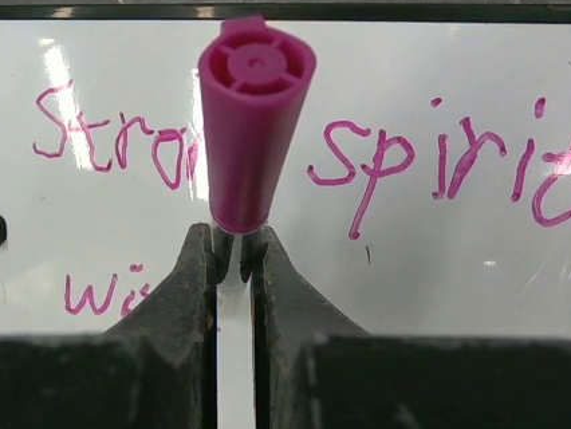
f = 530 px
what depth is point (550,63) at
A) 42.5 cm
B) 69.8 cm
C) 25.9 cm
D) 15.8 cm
D
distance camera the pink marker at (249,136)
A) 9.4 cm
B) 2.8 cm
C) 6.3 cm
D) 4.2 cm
C
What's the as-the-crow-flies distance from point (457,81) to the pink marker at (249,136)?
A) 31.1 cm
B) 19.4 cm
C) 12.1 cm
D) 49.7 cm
C
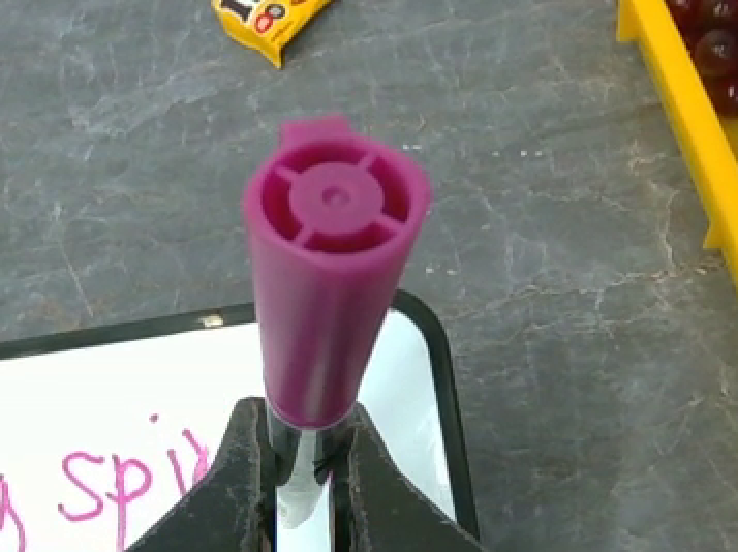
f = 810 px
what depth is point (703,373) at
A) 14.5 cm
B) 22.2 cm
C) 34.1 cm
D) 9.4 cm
C
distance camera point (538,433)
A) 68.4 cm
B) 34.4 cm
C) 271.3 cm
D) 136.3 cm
B
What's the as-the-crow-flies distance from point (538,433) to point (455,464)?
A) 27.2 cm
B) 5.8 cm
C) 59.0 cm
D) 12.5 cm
D
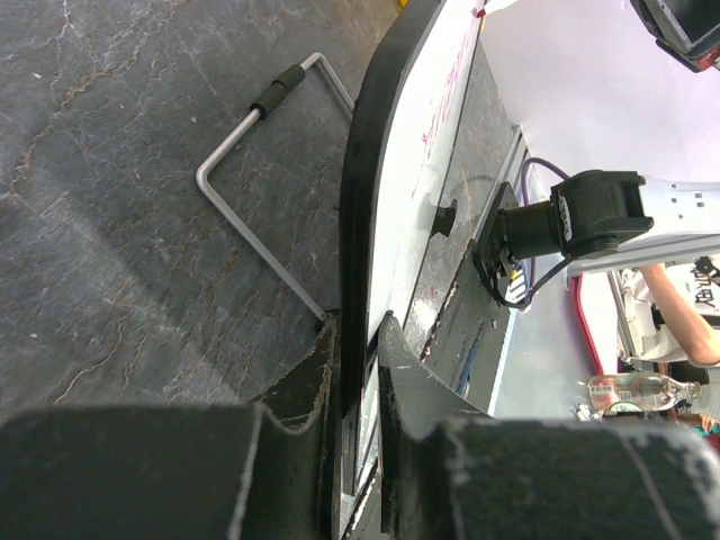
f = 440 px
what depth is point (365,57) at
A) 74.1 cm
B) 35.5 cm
B
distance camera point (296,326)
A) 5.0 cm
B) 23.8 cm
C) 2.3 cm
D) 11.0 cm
B
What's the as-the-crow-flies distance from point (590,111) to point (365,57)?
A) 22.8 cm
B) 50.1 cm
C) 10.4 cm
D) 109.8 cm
B
